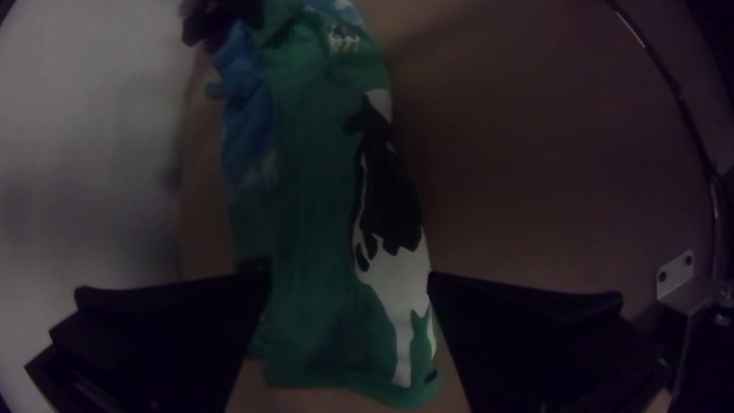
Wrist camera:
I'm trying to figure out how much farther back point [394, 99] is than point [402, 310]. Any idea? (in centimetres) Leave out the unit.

6.0

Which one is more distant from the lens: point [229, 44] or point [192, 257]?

point [192, 257]

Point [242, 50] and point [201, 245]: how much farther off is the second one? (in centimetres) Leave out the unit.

6.4

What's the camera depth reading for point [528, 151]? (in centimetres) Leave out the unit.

15.9

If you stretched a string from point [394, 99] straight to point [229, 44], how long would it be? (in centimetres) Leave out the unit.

31.2

